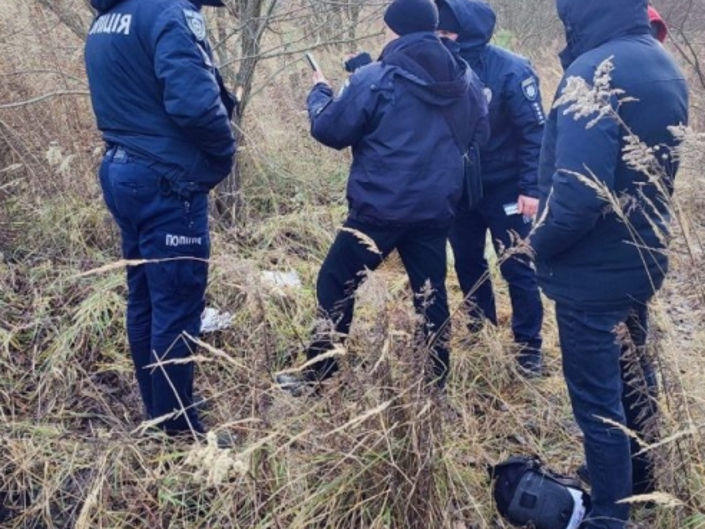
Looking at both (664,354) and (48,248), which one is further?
(48,248)

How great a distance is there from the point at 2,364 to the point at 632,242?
302cm

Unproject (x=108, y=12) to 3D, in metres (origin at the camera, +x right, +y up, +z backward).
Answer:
(-1.01, 1.04, -2.67)

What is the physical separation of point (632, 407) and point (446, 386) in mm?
890

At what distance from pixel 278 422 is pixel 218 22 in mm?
3136

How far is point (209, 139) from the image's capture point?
8.74 feet

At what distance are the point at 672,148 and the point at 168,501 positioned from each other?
6.93 feet

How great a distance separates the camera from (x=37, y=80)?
5217mm

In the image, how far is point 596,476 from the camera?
2301 mm

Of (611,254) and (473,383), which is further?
(473,383)

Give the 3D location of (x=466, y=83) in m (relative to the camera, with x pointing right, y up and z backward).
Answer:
(0.52, 0.83, -2.99)

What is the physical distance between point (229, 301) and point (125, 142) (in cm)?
150

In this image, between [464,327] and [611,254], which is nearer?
[611,254]

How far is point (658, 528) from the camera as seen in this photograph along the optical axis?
2.38 metres

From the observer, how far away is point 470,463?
2.85 metres

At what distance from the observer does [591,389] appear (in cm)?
224

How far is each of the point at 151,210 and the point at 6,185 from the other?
2337 mm

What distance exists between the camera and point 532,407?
331 cm

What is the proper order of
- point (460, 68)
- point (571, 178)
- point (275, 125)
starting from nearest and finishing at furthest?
point (571, 178)
point (460, 68)
point (275, 125)

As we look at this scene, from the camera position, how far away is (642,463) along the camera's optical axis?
2.50 meters

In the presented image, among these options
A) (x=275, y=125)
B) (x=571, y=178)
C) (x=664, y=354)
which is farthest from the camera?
(x=275, y=125)

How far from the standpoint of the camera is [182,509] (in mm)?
2522

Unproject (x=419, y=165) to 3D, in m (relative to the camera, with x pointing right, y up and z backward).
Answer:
(0.30, 0.44, -2.93)
